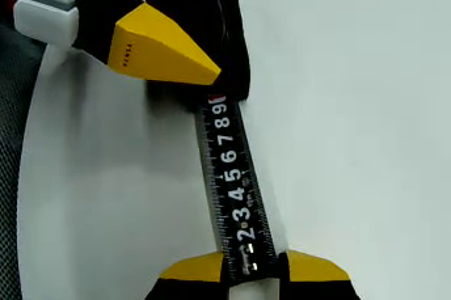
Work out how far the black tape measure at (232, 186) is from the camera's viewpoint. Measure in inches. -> 5 in
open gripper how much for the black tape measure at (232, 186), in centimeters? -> 2 cm
